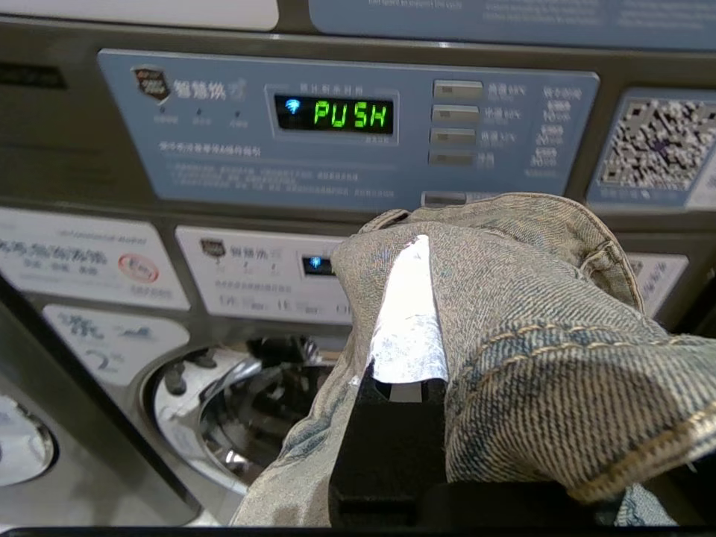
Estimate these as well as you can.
How far away does the spot at (3, 468) sit from the point where this was shot in m?
approx. 0.858 metres
Can you measure the spot at (4, 68) to the spot at (3, 468) in m?
approx. 0.808 metres
What's the camera's distance to the spot at (167, 142) in m?
approx. 0.320 metres
Which is nearer to the camera, would you say: the spot at (250, 440) or the spot at (48, 211)?
the spot at (48, 211)
